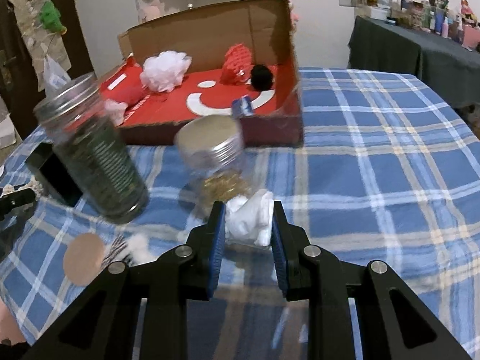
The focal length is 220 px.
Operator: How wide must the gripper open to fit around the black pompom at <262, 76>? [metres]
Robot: roughly 0.035 metres
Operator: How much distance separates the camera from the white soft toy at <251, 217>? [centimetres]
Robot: Looks like 11.2 centimetres.
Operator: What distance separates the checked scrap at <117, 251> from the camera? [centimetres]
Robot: 14.1 centimetres.
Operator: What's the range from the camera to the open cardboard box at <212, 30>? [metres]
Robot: 0.390 metres, roughly.
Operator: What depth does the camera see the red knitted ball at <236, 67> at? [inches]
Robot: 13.6 inches or so.
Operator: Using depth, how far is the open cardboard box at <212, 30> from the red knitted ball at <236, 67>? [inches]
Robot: Approximately 4.9 inches.
